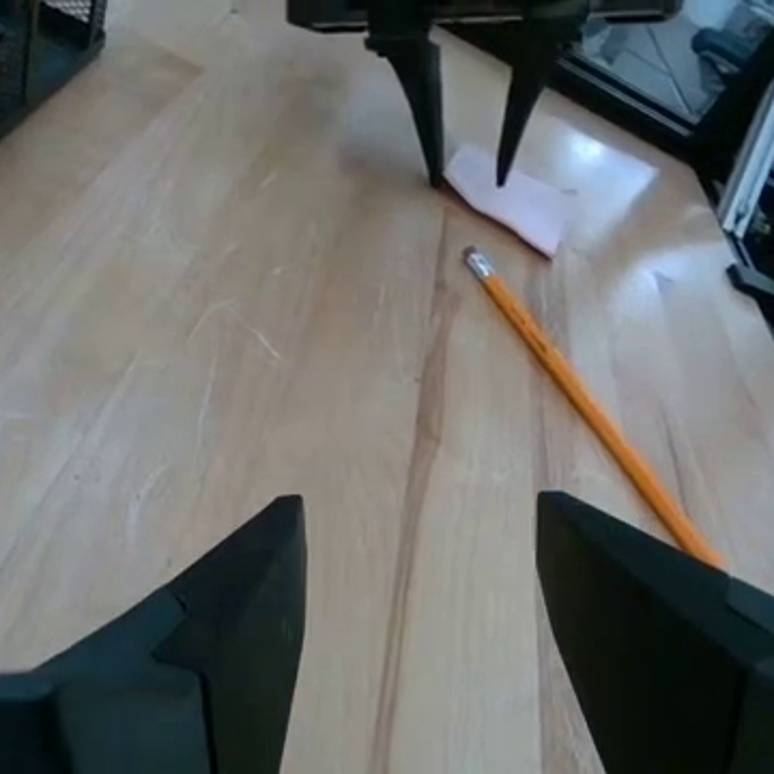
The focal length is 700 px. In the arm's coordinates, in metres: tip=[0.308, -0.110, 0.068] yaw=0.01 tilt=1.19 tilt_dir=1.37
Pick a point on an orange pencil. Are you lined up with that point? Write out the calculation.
Orange pencil: pixel (682, 525)
Going straight down, the gripper lands at: (247, 689)
Offset right in the picture ≈ 0.158 m
Offset up in the picture ≈ 0.084 m
Picture right, in the arm's axes = (cos(yaw), sin(yaw)) = (cos(0.01), sin(0.01)) = (1.000, 0.010)
Picture up, in the arm's axes = (-sin(yaw), cos(yaw)) = (-0.010, 1.000)
Move = offset right × picture right + offset up × picture up = 0.158 × (1.000, 0.010) + 0.084 × (-0.010, 1.000) = (0.157, 0.086) m
Goal = tip + move = (0.308, -0.110) + (0.157, 0.086) = (0.465, -0.024) m
Length of the move = √(0.157² + 0.086²) = 0.179 m
Lined up (within 0.02 m)? 0.179 ≥ 0.02, so no
